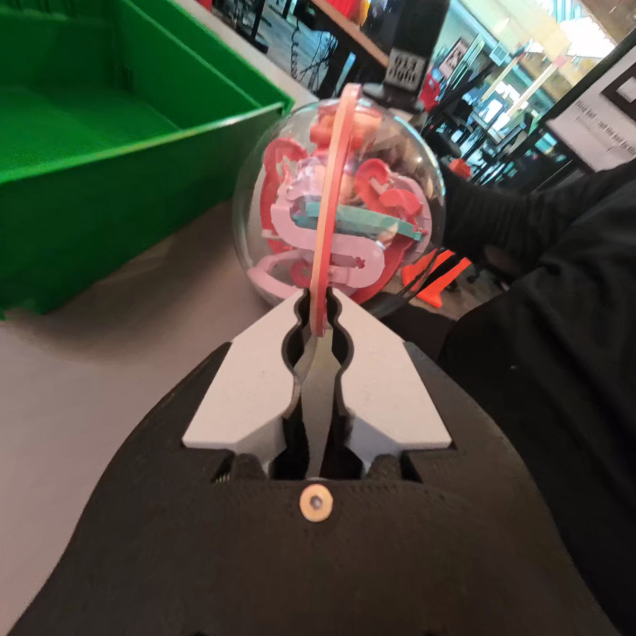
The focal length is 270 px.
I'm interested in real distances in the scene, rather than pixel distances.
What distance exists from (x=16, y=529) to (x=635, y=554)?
34.7cm

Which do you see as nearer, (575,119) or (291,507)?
(291,507)

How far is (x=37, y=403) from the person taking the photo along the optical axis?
0.460 feet

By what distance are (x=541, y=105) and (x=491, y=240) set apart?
22.181ft

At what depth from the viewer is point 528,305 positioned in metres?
0.260

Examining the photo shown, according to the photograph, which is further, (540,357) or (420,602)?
(540,357)

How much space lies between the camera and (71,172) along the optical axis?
0.109 m

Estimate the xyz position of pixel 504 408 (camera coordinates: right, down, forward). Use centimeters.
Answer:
(16.7, 8.1, 23.8)

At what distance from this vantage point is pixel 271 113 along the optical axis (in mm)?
240

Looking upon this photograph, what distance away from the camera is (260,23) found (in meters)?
3.657

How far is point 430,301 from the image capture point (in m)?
1.817

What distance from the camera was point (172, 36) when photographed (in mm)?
270

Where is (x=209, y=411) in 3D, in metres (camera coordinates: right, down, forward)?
(-0.029, 0.025, 0.070)

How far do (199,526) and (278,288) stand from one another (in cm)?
12.5

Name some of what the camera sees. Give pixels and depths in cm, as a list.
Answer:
- white sheet [599, 134]: 54.5 cm

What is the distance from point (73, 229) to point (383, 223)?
0.156 m

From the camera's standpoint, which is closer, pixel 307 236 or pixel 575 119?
pixel 307 236

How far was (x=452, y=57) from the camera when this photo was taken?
2891mm
